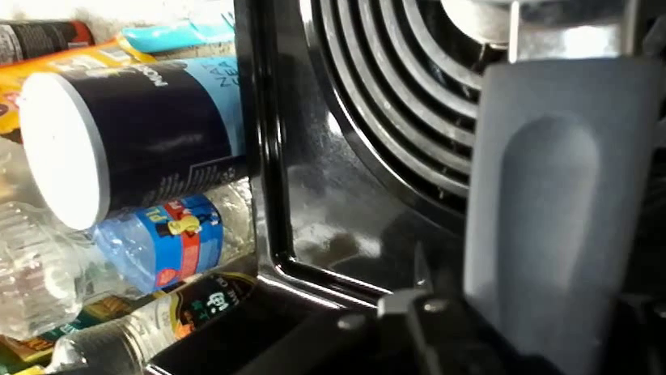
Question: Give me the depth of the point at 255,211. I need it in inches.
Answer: Roughly 15.0in.

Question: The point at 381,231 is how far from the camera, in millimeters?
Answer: About 322mm from the camera.

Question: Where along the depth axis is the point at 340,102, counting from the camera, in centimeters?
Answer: 30.9cm from the camera.

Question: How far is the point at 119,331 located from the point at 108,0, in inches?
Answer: Just about 11.3in.

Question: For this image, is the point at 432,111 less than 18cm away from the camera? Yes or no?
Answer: no

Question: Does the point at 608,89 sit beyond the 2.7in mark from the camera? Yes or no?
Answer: yes

